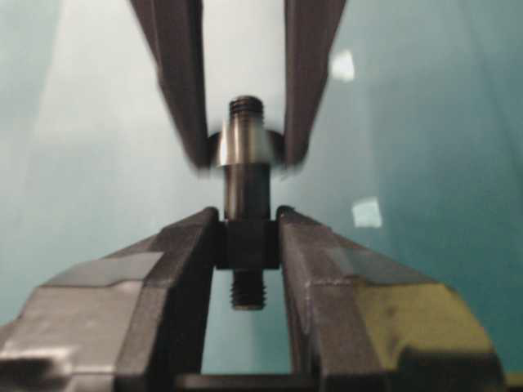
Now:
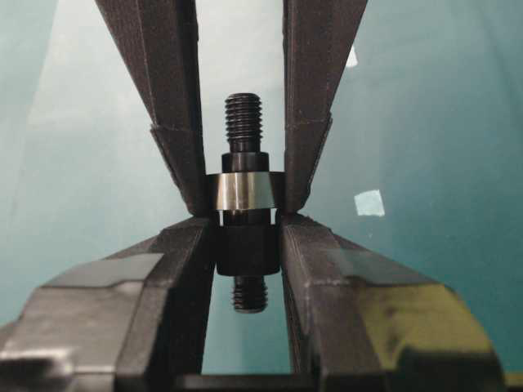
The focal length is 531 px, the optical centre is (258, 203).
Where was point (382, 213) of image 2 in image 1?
[378, 224]
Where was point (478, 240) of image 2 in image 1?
[473, 250]
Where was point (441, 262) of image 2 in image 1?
[437, 272]
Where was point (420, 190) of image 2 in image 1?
[416, 201]
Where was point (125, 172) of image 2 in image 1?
[128, 182]
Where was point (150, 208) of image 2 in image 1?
[152, 218]
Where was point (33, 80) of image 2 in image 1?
[39, 92]
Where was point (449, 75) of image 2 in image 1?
[444, 89]
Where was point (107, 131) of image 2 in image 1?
[111, 142]
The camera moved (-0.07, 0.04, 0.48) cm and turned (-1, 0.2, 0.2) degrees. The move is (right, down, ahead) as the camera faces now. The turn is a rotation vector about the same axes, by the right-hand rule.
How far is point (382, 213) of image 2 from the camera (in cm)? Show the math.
In image 1: (378, 224)
Lens distortion: small
With the camera's turn undone = (378, 224) rotated by (1, -0.2, -0.2) degrees = (376, 214)
Disparity in x = 376 - 382 = -6 px, too small to triangulate
Depth ≈ 20.3 cm
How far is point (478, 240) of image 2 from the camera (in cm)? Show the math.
In image 1: (473, 250)
Lens distortion: small
With the camera's turn undone = (473, 250) rotated by (1, -0.2, -0.2) degrees = (471, 240)
Disparity in x = 471 - 478 = -7 px, too small to triangulate
Depth ≈ 19.1 cm
